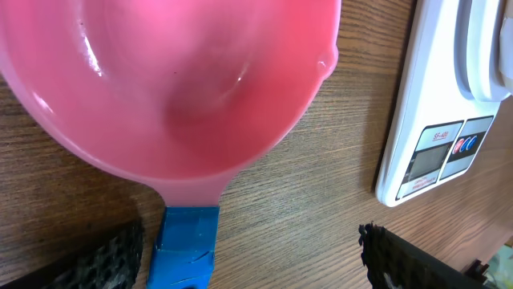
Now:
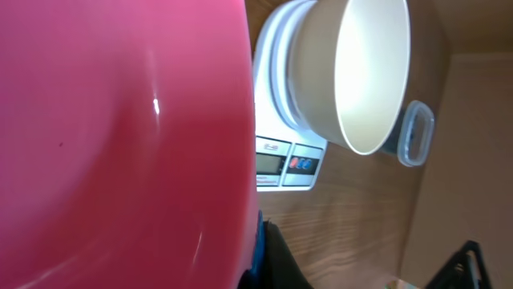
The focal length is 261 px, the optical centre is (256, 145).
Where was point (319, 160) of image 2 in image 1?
[485, 133]
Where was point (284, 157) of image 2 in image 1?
[451, 143]
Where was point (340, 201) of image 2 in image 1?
[482, 171]
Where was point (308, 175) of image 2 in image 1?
[468, 156]
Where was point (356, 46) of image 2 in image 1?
out of view
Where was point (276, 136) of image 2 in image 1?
[450, 118]
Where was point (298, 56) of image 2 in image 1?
out of view
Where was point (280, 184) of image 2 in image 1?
[438, 178]
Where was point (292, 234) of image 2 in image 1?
[431, 225]
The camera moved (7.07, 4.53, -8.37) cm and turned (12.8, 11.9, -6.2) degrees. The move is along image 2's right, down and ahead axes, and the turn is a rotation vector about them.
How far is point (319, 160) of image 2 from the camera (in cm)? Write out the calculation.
Same point in image 1: (485, 133)
Lens distortion: small
With the camera's turn undone = (485, 133) rotated by (-12.8, -11.9, 6.2) degrees = (404, 209)
Disparity in x = 404 - 319 = 85 px
Pixels from centre = 404 - 256 = 148 px
Depth = (focal length × move right - pixels from centre × move ahead) / disparity = (261 × 7.07 - 148 × (-8.37)) / 85 = (1845.27 - (-1238.76)) / 85 = 3084.03 / 85 = 36.3 cm
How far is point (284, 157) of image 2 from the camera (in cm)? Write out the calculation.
Same point in image 1: (451, 143)
Lens distortion: small
With the camera's turn undone = (451, 143) rotated by (-12.8, -11.9, 6.2) degrees = (377, 216)
Disparity in x = 377 - 284 = 93 px
Pixels from centre = 377 - 256 = 121 px
Depth = (focal length × move right - pixels from centre × move ahead) / disparity = (261 × 7.07 - 121 × (-8.37)) / 93 = (1845.27 - (-1012.77)) / 93 = 2858.04 / 93 = 30.7 cm
